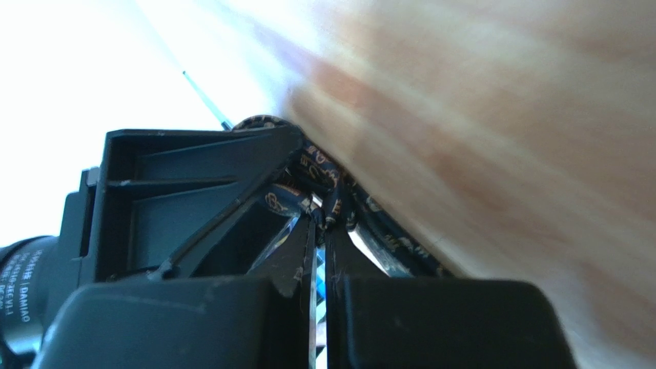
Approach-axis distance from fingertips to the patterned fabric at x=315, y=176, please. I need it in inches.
0.5 inches
